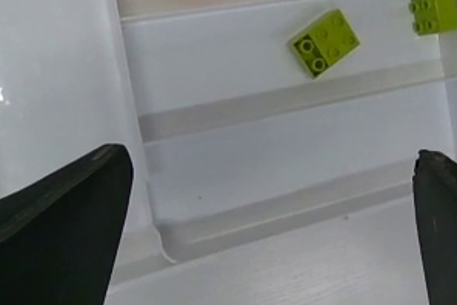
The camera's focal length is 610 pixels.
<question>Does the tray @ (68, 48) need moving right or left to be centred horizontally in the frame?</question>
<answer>Right.</answer>
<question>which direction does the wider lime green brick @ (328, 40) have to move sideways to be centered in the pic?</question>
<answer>Left.</answer>
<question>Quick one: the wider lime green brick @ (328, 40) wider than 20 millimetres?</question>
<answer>Yes.</answer>
